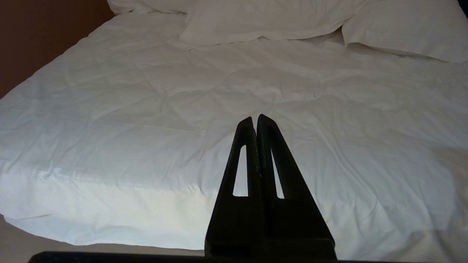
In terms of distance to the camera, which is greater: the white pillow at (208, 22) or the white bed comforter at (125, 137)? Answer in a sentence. My answer is the white pillow.
